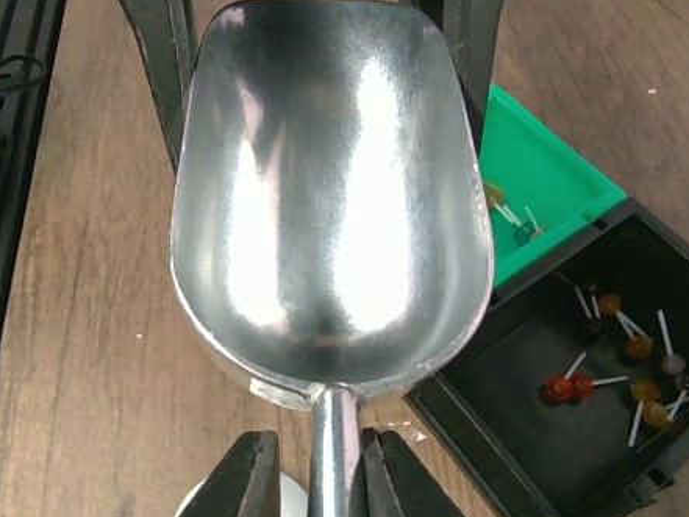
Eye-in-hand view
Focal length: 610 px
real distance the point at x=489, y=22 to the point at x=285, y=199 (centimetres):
6
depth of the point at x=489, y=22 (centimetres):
14
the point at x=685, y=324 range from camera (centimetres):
39
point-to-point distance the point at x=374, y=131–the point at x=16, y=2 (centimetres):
61
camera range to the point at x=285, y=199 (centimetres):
12
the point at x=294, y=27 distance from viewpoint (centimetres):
14
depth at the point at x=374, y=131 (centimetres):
13
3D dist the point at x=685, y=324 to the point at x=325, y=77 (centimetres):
34
